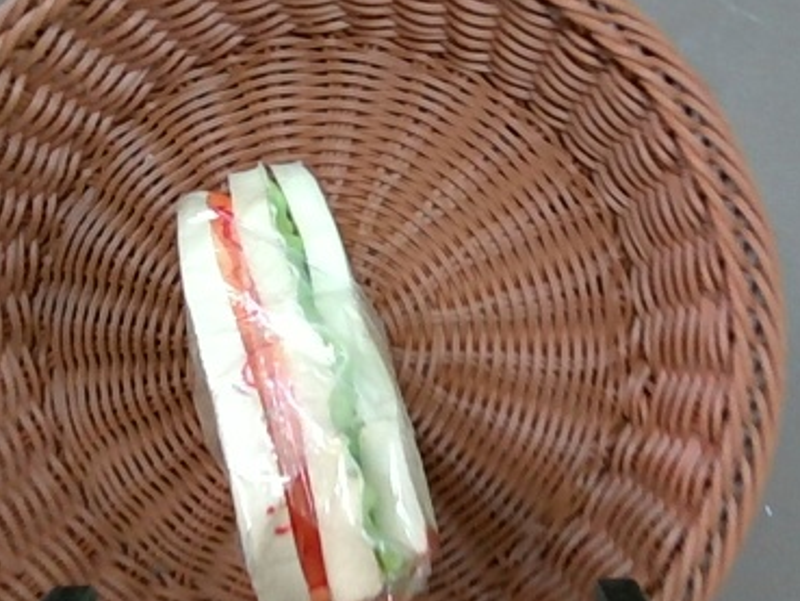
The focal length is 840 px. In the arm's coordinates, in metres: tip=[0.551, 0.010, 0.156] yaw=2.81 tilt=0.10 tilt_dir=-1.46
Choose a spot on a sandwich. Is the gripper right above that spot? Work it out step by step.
Sandwich: at (304, 406)
Spot straight below the gripper: (363, 476)
Error right in the picture ≈ -0.017 m
Error up in the picture ≈ 0.015 m
Picture right, in the arm's axes = (cos(yaw), sin(yaw)) = (cos(2.81), sin(2.81)) = (-0.946, 0.326)
Picture up, in the arm's axes = (-sin(yaw), cos(yaw)) = (-0.326, -0.946)
Move = error right × picture right + error up × picture up = -0.017 × (-0.946, 0.326) + 0.015 × (-0.326, -0.946) = (0.011, -0.020) m
Goal = tip + move = (0.551, 0.010) + (0.011, -0.020) = (0.562, -0.010) m
Length of the move = √(0.011² + (-0.020)²) = 0.023 m
Lined up (within 0.02 m)? 0.023 ≥ 0.02, so no
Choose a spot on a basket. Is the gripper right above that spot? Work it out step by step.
Basket: at (614, 187)
Spot straight below the gripper: (363, 476)
Error right in the picture ≈ 0.082 m
Error up in the picture ≈ 0.076 m
Picture right, in the arm's axes = (cos(yaw), sin(yaw)) = (cos(2.81), sin(2.81)) = (-0.946, 0.326)
Picture up, in the arm's axes = (-sin(yaw), cos(yaw)) = (-0.326, -0.946)
Move = error right × picture right + error up × picture up = 0.082 × (-0.946, 0.326) + 0.076 × (-0.326, -0.946) = (-0.102, -0.045) m
Goal = tip + move = (0.551, 0.010) + (-0.102, -0.045) = (0.449, -0.035) m
Length of the move = √((-0.102)² + (-0.045)²) = 0.111 m
Lined up (within 0.02 m)? 0.111 ≥ 0.02, so no
